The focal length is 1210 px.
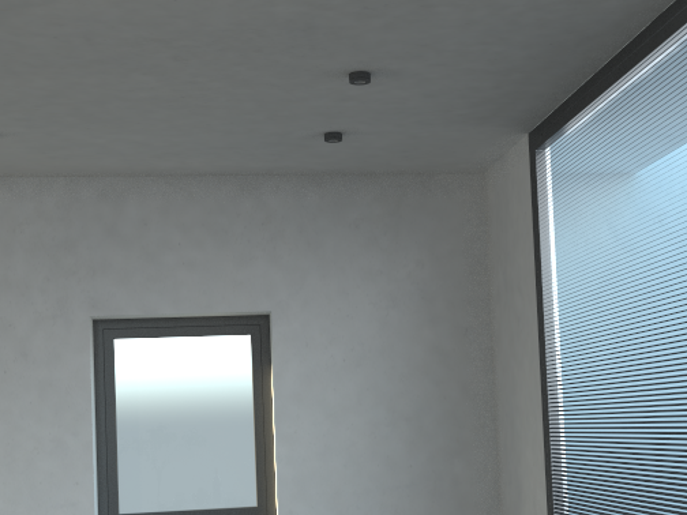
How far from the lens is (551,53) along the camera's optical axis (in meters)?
4.35

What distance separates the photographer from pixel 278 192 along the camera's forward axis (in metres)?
6.29

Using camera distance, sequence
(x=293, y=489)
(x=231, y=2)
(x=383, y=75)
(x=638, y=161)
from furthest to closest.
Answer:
(x=293, y=489) > (x=383, y=75) > (x=638, y=161) > (x=231, y=2)

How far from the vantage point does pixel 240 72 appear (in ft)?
14.7

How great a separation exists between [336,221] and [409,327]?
67cm

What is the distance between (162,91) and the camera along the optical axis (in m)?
4.71

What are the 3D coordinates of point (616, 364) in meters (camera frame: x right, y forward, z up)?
(1.02, 4.43, -0.40)

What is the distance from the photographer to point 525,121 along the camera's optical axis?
533 cm

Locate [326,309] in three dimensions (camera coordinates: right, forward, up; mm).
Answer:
(-86, 6239, -272)

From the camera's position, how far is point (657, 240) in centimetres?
402

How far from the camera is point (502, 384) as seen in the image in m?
6.10

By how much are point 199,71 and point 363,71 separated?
591 mm

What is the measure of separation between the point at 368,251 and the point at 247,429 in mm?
1128

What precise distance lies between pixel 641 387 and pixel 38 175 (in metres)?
3.31

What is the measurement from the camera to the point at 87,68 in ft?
14.4

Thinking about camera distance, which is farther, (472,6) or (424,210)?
(424,210)

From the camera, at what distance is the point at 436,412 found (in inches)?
245

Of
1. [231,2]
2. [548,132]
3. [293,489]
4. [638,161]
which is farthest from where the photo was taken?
[293,489]

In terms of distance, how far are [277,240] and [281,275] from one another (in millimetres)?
184

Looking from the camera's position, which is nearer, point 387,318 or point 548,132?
point 548,132

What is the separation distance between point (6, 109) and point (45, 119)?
0.20m

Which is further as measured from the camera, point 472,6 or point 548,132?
point 548,132

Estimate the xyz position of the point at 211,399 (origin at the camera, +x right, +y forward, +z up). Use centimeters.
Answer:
(-68, 632, -74)
